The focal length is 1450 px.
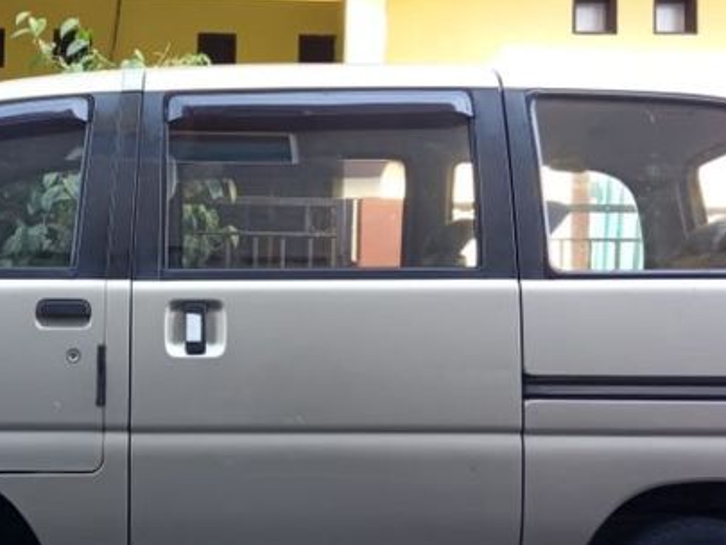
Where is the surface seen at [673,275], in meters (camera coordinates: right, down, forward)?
(1.02, 0.01, 4.88)

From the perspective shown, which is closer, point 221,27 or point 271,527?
point 271,527

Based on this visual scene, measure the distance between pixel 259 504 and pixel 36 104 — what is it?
61.2 inches

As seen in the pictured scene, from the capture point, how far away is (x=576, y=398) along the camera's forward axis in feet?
15.6

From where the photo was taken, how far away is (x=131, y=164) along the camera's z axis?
15.8 ft

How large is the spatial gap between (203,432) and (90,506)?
1.44ft

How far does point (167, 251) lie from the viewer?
4761 millimetres

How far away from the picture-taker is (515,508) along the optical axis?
15.6 feet

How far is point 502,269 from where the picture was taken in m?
4.81

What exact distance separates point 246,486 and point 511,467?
2.83 ft

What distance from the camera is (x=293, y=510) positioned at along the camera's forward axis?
15.4 ft

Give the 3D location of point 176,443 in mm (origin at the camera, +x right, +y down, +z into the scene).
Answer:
(-602, 554, 4651)

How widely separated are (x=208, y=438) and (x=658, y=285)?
155 cm

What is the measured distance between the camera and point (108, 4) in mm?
10240

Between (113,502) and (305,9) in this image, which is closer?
(113,502)

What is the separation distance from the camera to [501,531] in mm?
4766

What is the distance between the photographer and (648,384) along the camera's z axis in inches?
189

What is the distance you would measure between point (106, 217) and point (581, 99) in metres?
1.67

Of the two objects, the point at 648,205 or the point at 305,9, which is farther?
the point at 305,9

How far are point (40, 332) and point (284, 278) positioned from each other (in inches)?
32.0

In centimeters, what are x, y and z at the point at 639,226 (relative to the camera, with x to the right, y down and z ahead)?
(92, -15, 498)
